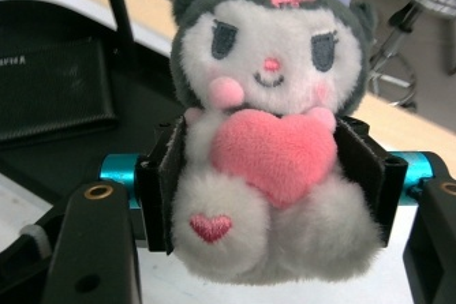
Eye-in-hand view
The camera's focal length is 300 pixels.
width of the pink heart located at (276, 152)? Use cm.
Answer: roughly 3.3 cm
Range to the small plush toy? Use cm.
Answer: The depth is 8.6 cm.
